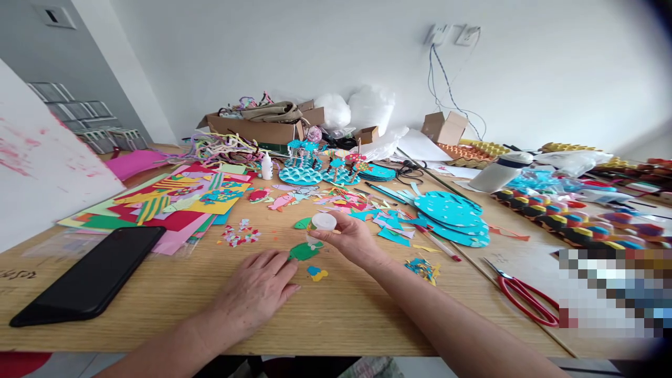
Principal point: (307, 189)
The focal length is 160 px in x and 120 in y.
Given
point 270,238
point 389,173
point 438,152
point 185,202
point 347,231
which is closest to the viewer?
point 347,231

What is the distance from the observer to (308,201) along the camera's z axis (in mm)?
436

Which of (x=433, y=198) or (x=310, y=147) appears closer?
(x=433, y=198)

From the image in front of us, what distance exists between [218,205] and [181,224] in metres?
0.081

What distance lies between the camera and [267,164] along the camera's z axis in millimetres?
487

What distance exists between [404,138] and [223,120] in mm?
1050

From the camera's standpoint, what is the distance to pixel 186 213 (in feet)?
1.120

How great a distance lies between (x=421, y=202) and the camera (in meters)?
0.461

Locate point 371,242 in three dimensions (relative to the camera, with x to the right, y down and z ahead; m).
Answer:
(0.086, 0.095, 0.220)

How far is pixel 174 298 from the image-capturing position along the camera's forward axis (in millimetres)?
214

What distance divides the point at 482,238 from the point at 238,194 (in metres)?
0.576

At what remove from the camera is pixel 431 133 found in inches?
38.68

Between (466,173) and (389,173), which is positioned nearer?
(389,173)

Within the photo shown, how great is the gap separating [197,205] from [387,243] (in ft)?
1.372

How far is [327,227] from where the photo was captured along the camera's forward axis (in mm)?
230

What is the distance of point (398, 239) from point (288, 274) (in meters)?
0.246

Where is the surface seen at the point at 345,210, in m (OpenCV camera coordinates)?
(0.098, 0.076, 0.417)

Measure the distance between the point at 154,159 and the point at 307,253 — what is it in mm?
636

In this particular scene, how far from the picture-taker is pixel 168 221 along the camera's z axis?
0.321 m

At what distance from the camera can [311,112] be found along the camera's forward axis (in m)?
0.821

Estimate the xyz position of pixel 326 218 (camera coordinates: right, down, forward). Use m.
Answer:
(0.027, 0.056, 0.233)

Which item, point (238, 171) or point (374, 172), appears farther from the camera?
point (374, 172)

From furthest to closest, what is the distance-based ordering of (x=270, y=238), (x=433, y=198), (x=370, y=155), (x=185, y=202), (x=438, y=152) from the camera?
(x=438, y=152)
(x=370, y=155)
(x=433, y=198)
(x=185, y=202)
(x=270, y=238)
